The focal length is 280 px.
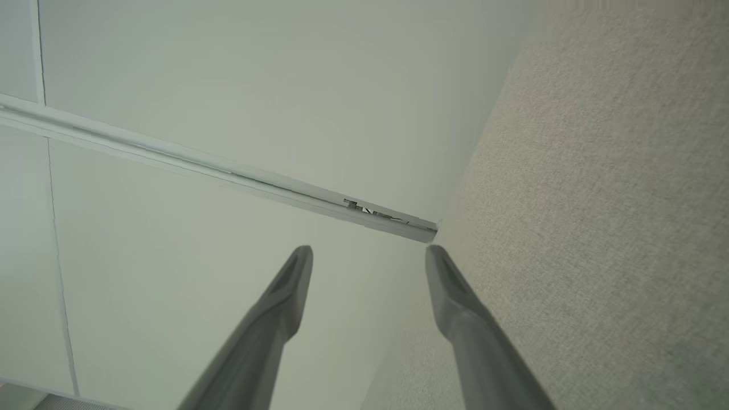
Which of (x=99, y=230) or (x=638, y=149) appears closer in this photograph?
(x=638, y=149)

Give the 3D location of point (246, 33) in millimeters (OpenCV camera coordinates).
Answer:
(-254, -422, 597)

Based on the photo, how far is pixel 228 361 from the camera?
62 mm

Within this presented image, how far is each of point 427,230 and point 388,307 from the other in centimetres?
27.9

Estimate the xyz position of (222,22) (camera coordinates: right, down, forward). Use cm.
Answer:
(-30.3, -44.3, 58.7)

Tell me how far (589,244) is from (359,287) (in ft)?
2.36

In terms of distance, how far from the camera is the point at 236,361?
6.3 cm

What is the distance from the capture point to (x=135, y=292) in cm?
84.0

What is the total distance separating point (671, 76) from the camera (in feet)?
0.49

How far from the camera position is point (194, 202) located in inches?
29.15

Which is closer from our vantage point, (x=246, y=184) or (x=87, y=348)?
(x=246, y=184)

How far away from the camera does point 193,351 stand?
93.0cm

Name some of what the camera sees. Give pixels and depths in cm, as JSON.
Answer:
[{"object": "table", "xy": [597, 199], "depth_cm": 17.6}]

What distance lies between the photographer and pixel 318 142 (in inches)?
27.15

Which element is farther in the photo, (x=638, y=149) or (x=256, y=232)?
(x=256, y=232)

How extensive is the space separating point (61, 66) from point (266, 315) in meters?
0.94

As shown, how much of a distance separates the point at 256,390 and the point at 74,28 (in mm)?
938

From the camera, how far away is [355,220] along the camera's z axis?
0.77 m
